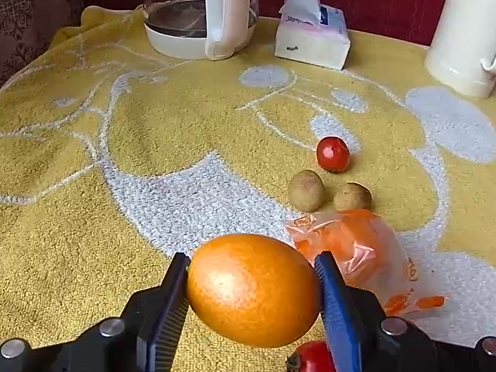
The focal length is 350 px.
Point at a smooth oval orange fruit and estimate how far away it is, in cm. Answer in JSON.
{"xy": [253, 296], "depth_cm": 9.5}
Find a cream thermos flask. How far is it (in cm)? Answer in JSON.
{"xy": [479, 17], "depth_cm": 37.4}
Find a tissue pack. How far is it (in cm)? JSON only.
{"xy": [313, 34], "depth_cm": 40.4}
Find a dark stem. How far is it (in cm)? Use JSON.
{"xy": [294, 363], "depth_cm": 15.0}
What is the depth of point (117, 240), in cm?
21.3
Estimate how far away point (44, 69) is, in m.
0.332
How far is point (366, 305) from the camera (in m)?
0.086
